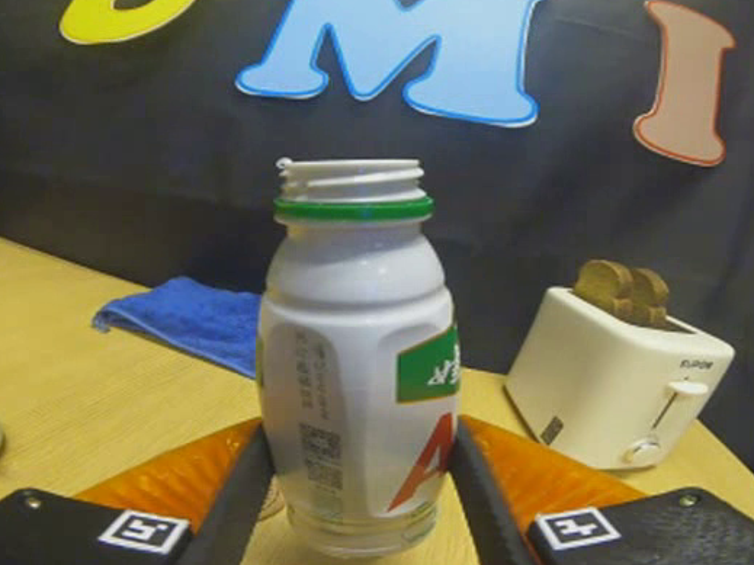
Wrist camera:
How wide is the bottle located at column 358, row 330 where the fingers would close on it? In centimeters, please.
5.1 centimeters
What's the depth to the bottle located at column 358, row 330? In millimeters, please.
104 millimeters
